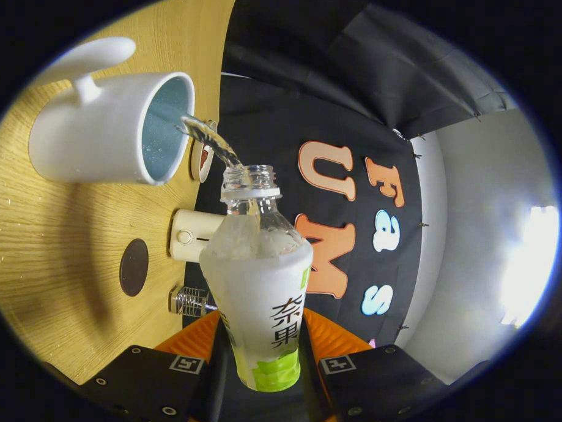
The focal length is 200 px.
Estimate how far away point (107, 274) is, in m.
0.16
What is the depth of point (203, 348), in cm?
8.4
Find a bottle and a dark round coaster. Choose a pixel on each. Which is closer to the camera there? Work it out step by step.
Bottle: pixel (255, 255), depth ≈ 8.5 cm
Dark round coaster: pixel (133, 270), depth ≈ 22.2 cm
Compare the depths: 8.5 < 22.2
Closer to the camera: bottle
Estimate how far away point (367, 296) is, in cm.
87.4
